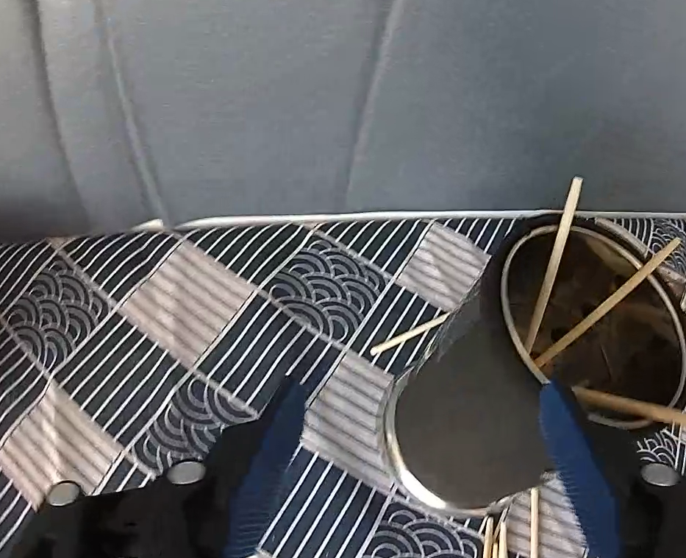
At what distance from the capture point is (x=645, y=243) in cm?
43.8

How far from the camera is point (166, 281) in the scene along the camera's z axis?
316 millimetres

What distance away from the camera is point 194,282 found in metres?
0.321

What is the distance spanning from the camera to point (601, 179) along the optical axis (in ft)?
1.272

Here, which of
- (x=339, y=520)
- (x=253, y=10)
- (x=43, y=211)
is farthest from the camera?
(x=43, y=211)

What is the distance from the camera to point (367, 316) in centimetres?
33.1

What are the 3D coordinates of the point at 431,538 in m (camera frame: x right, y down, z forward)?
(0.049, 0.162, 0.246)

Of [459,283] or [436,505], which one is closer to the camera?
[436,505]

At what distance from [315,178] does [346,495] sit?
0.724ft

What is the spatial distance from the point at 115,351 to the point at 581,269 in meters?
0.291

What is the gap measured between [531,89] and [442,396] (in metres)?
0.224

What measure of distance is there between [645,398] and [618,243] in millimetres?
76

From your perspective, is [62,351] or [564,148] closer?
[62,351]

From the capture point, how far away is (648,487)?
0.068 metres

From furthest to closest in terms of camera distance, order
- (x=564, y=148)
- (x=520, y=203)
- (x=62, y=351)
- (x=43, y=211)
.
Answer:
(x=520, y=203) > (x=564, y=148) > (x=43, y=211) > (x=62, y=351)

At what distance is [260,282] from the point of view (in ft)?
1.085

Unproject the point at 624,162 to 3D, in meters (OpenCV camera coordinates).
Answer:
(0.270, -0.115, 0.369)

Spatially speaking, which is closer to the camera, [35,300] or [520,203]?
[35,300]

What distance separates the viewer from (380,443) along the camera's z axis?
279 millimetres

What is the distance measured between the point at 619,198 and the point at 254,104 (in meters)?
0.391

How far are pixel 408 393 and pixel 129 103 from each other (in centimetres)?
24.0

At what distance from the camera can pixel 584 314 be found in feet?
0.689

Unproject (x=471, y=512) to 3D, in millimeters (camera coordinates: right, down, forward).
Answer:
(78, 153, 258)
